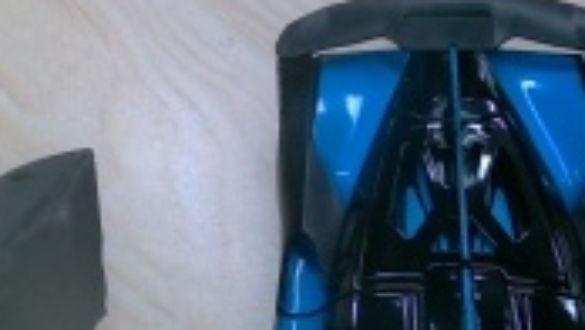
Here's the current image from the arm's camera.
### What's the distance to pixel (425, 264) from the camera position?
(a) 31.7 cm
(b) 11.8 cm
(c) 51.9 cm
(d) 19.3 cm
b

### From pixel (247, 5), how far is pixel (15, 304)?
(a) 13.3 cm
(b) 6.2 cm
a

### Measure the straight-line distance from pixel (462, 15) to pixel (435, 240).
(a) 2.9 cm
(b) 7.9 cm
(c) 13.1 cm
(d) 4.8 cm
d

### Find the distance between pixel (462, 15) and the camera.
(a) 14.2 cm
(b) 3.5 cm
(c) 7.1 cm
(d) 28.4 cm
a

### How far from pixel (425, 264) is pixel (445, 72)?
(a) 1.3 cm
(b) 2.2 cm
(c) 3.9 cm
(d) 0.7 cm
c

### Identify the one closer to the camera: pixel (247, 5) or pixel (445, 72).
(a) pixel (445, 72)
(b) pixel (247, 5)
a

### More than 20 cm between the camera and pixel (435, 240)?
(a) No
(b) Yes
a

